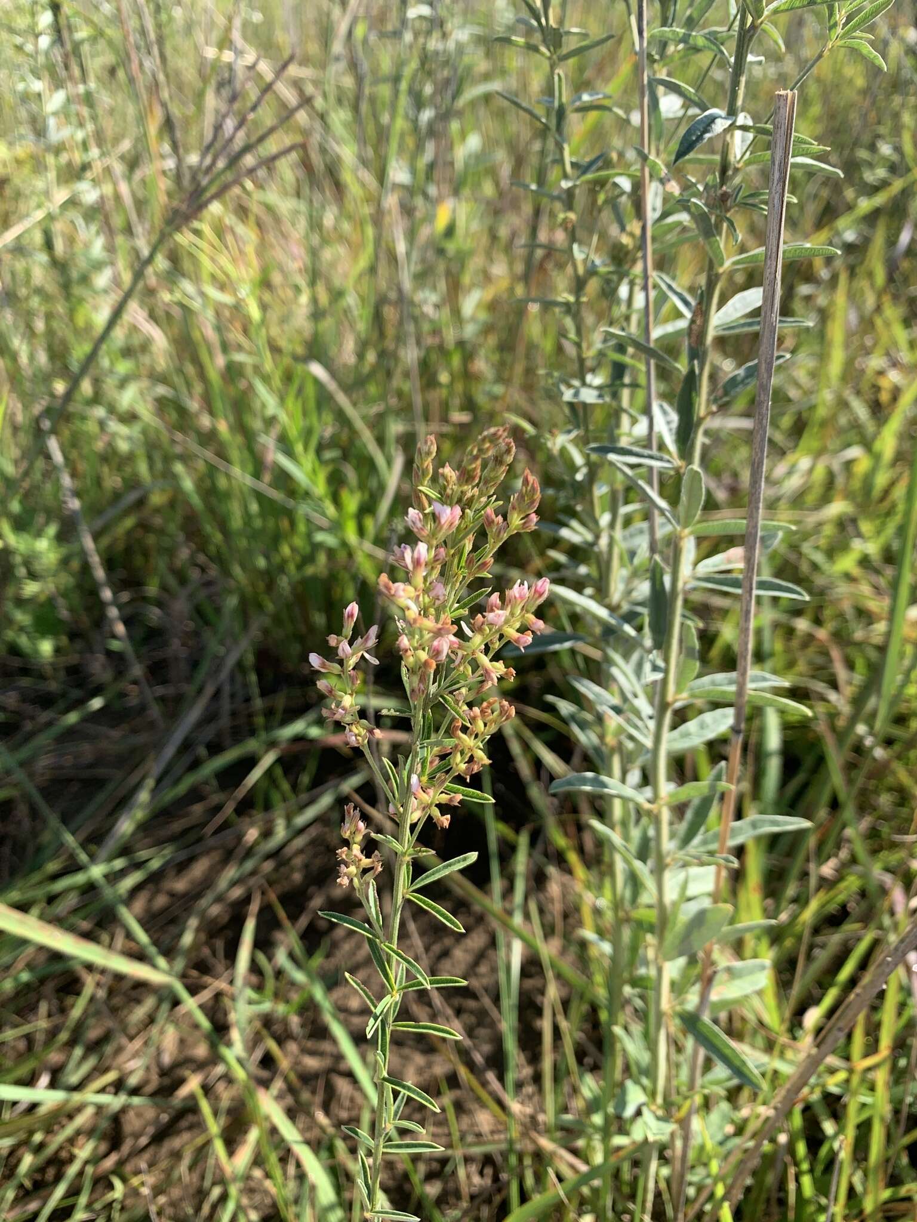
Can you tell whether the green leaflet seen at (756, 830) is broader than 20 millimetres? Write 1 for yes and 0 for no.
0

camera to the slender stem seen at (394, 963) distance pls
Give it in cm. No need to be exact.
Close to 34 centimetres.

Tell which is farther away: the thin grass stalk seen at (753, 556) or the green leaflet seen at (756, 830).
I'd go with the green leaflet.

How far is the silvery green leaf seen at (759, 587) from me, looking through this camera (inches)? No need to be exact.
Around 16 inches.

